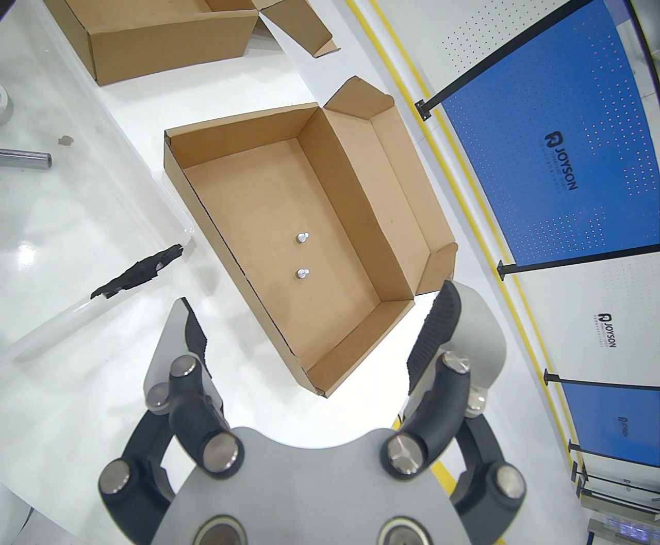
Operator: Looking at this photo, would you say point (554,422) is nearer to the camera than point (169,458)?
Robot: No
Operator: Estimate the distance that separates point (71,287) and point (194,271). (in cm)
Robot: About 11.3 centimetres
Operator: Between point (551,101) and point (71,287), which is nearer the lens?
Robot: Point (71,287)
